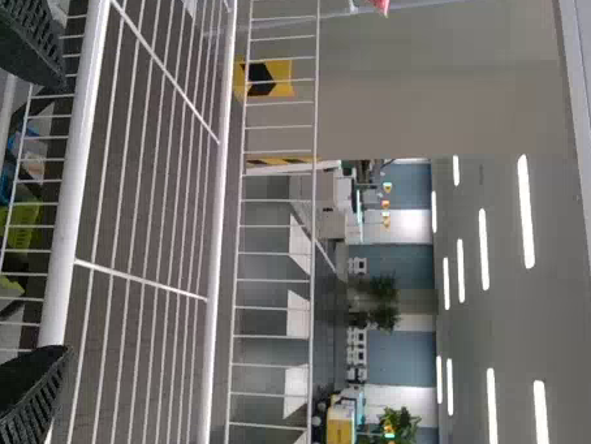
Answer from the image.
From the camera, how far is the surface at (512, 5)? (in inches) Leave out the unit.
63.0
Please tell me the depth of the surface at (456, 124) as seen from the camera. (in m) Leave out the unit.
1.941
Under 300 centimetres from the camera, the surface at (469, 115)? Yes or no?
yes
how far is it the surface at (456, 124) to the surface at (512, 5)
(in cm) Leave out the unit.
46.2
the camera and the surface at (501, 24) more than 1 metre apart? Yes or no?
yes
